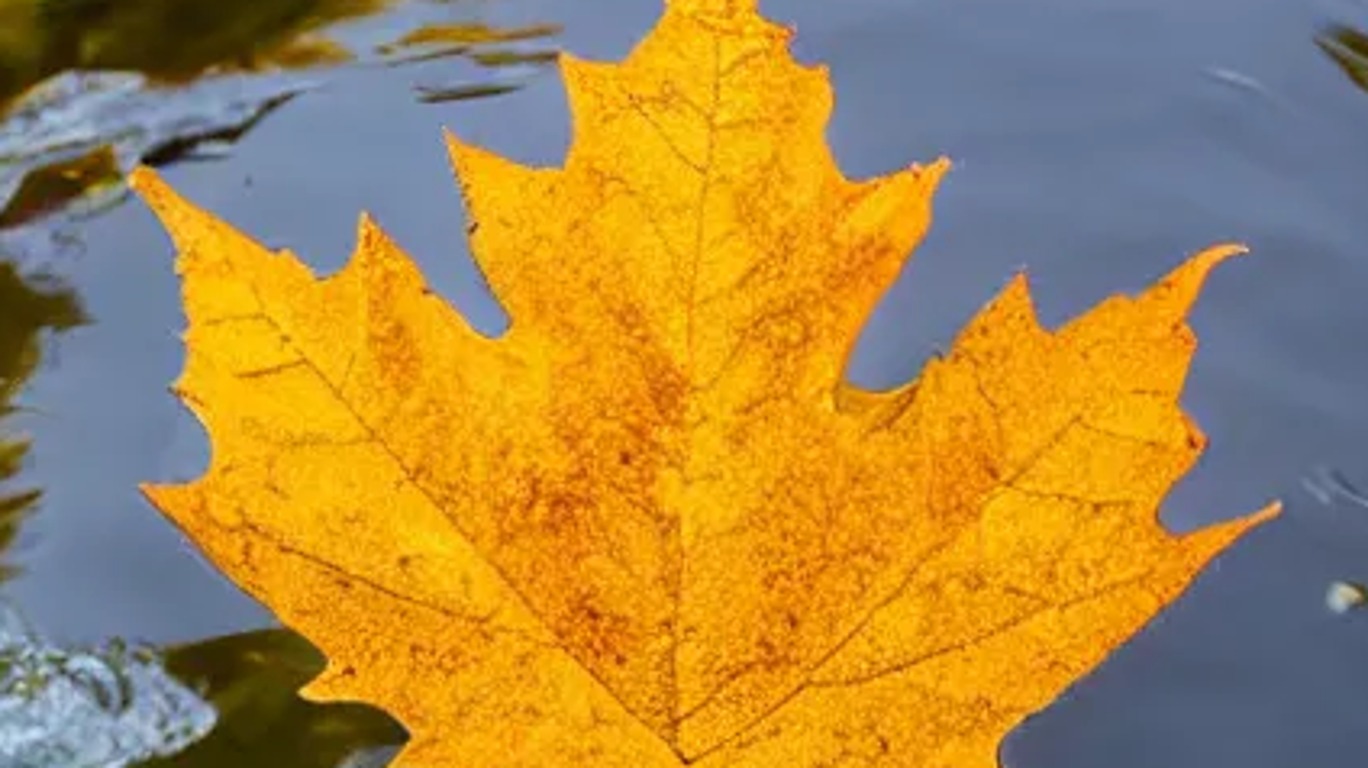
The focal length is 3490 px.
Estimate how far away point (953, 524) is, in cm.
39.0
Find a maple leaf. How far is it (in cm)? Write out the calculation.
Position in the image: (688, 456)
Edge pixels: (185, 388), (1240, 534)
Apparent size = √((1240 - 185)² + (534 - 388)²) = 1065 px
Physical size ≈ 12.0 cm
Depth = focal length · physical size / apparent size = 3490 · 12.0 / 1065 = 39.3 cm
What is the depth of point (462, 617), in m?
0.394
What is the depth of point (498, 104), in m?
0.557
